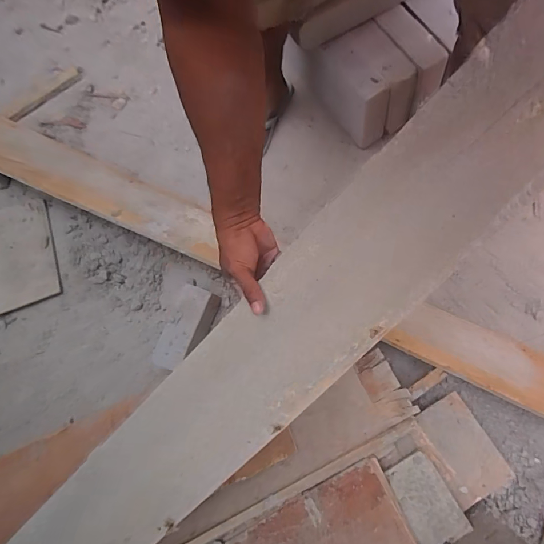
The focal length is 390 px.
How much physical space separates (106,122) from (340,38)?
27.31 inches

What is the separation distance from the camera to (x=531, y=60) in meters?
0.42

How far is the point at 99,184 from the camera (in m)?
1.05

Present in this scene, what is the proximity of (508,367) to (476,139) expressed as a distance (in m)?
0.57

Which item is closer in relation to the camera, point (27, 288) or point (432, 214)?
point (432, 214)

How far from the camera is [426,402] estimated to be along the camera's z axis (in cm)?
81.9

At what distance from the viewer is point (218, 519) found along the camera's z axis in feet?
2.51

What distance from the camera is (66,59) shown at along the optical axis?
1291 millimetres

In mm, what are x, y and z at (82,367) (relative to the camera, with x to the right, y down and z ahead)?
(-449, 241, 1012)

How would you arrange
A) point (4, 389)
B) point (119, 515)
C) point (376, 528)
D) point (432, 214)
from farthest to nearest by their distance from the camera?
1. point (4, 389)
2. point (376, 528)
3. point (119, 515)
4. point (432, 214)

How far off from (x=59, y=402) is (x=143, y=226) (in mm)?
469

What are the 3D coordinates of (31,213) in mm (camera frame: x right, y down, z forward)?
(-614, -146, 1135)

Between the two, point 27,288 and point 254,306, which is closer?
point 254,306

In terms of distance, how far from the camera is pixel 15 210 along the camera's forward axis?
3.749ft

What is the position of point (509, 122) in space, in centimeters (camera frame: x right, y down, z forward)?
(28.5, -17.7, 43.1)

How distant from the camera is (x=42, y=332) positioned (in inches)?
41.65

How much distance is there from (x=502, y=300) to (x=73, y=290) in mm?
1083

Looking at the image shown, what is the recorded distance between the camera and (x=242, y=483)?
0.79 metres

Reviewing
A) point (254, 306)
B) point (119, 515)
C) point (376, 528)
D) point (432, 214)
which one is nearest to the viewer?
point (432, 214)

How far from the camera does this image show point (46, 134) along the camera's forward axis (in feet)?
3.94

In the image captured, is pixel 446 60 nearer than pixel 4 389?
Yes

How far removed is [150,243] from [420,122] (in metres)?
0.79

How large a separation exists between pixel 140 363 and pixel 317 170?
26.00 inches
